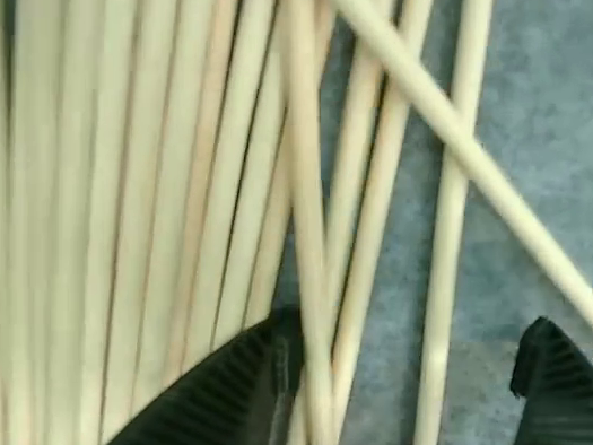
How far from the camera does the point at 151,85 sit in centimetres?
10.3

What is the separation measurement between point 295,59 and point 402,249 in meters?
0.05

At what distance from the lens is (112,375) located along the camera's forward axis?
0.12 m

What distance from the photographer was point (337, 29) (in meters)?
0.11

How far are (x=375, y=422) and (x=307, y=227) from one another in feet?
0.18

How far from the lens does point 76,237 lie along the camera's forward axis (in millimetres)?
111

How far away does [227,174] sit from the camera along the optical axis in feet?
0.36

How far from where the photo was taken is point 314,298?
0.368ft

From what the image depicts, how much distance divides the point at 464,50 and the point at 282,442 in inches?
4.02

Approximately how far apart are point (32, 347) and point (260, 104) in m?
0.07

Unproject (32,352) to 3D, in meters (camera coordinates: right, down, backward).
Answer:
(-0.059, 0.029, -0.118)

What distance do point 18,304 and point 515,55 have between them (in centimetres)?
12.0

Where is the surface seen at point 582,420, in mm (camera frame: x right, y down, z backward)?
(48, 33, -82)

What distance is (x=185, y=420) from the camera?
0.09 metres

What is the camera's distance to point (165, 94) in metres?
0.11

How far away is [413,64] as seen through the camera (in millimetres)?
101

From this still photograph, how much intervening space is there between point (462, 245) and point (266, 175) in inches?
1.90

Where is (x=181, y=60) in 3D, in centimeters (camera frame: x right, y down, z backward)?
(-2.2, -3.2, -10.3)
